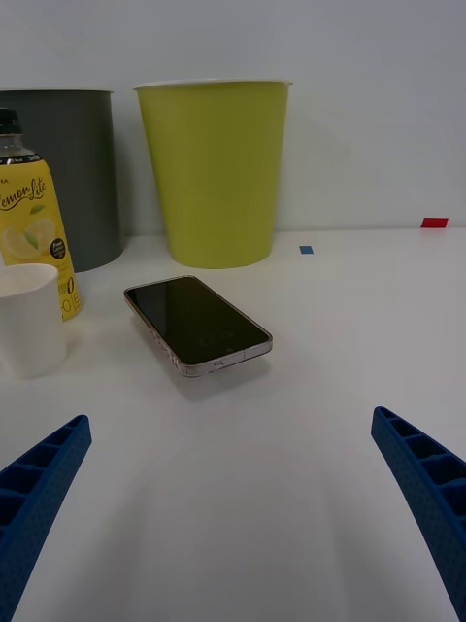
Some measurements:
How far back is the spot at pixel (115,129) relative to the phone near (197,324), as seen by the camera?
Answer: 27.7 cm.
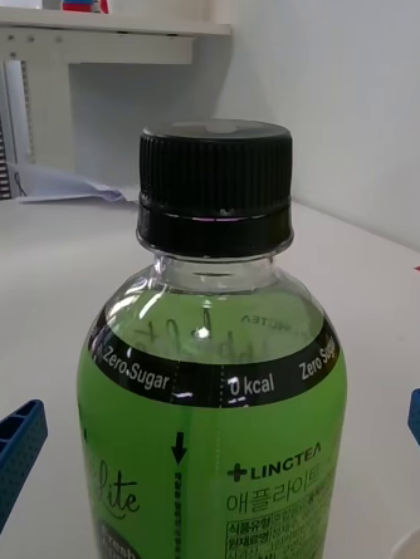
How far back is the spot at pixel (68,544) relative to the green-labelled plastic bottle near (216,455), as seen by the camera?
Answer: 15.4 cm.
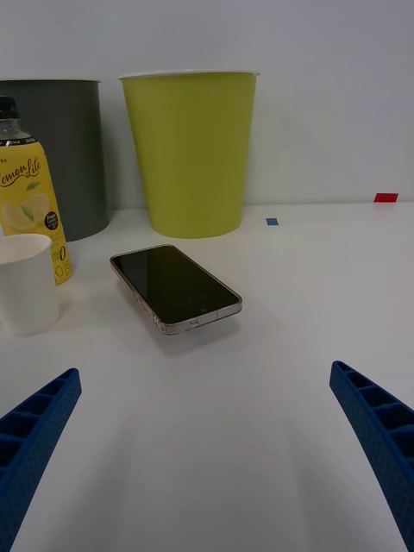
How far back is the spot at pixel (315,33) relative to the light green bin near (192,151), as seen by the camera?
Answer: 7.7 cm.
